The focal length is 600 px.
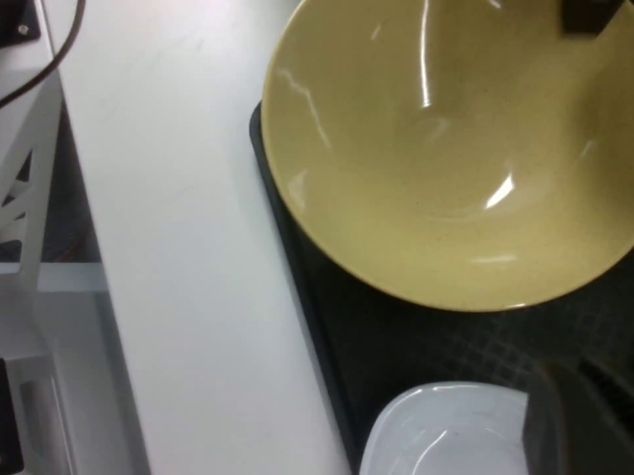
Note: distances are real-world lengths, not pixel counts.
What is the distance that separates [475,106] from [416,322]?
14.6 centimetres

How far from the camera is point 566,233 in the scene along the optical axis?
12.87 inches

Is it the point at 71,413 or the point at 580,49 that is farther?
the point at 71,413

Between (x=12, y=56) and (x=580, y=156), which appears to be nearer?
(x=580, y=156)

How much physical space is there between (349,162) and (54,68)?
0.232 meters

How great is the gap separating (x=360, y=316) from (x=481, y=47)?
0.605ft

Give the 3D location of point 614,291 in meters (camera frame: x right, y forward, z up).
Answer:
(0.184, 0.362, -0.033)

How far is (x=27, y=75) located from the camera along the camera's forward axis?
457mm

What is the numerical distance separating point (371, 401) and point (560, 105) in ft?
0.698

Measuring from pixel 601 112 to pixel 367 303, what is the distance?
17.9cm

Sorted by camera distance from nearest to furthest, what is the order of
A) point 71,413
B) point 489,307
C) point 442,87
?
point 489,307, point 442,87, point 71,413

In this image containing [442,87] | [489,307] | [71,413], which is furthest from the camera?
[71,413]

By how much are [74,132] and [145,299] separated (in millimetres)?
128

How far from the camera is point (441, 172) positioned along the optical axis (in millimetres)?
383

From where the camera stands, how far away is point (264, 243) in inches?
15.24

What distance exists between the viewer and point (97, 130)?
1.369 feet

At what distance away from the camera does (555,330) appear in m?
0.359

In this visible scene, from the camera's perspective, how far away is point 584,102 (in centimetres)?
35.0

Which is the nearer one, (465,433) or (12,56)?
(465,433)

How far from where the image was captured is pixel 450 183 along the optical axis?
1.248 ft

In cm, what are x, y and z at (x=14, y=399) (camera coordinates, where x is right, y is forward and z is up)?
(-18.7, 38.4, -10.1)

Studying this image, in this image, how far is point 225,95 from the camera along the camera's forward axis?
417 millimetres

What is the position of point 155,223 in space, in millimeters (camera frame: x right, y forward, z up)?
(-104, 396, 9)
